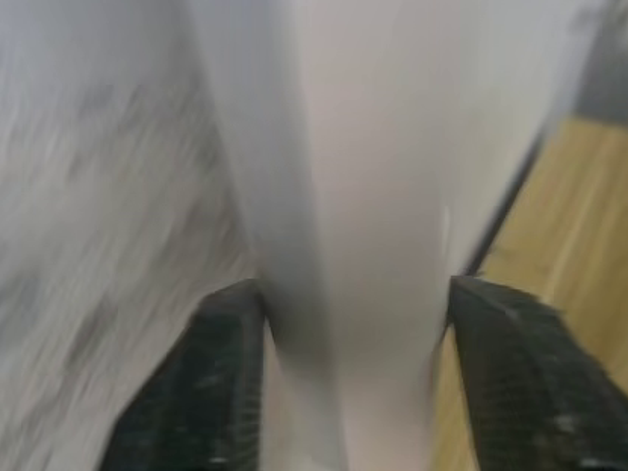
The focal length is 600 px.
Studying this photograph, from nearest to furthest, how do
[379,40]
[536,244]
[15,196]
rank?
1. [379,40]
2. [15,196]
3. [536,244]

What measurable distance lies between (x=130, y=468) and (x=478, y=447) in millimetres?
48

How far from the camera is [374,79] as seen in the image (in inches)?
2.57

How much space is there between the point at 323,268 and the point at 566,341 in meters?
0.032

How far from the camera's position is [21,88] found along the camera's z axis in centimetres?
7.9

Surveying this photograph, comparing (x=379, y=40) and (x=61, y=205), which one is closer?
(x=379, y=40)

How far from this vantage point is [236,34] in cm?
6.6

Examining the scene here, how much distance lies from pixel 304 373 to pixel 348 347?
11 mm

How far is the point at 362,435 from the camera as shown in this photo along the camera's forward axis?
0.343 feet

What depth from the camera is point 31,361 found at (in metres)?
0.097

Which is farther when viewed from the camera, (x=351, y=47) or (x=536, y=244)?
(x=536, y=244)

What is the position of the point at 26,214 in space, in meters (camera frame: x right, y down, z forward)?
(-0.042, -0.003, 0.086)

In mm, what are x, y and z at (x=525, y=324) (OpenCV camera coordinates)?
(27, 11, 75)

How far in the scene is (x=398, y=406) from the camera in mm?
100

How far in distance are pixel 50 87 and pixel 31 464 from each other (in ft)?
0.224

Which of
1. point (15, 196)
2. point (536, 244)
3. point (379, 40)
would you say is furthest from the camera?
point (536, 244)

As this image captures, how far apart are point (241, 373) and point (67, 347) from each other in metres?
0.046

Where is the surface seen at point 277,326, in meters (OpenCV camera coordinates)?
(-0.006, 0.014, 0.093)

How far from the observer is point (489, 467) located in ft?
0.255

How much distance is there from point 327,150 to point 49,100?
41mm

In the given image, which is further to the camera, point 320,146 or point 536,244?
point 536,244

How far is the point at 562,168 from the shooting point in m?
0.510

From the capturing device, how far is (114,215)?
0.323 feet
